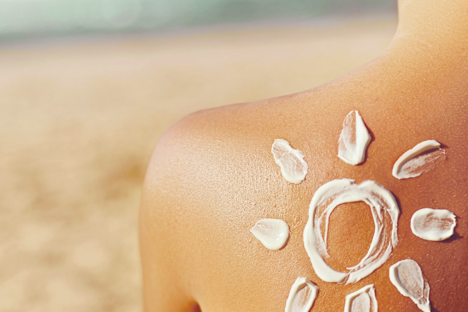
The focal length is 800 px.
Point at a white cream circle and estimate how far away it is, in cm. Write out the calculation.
Pixel: (378, 216)
Endpoints: (321, 278), (377, 183)
Span in pixels = √((377 - 321)² + (278 - 183)²) = 110 px
Actual span ≈ 6.5 cm
Depth = focal length × actual span / span in pixels = 800 × 6.5 / 110 = 47.3 cm
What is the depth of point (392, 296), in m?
0.478
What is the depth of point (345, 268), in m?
0.477
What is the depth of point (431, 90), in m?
0.473
